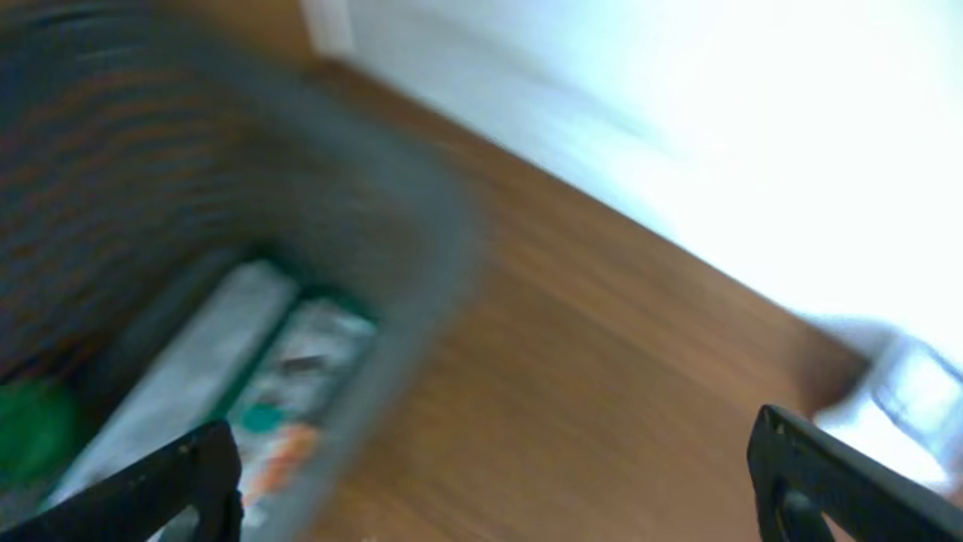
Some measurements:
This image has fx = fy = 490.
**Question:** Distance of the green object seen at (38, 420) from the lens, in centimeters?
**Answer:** 35.4 centimetres

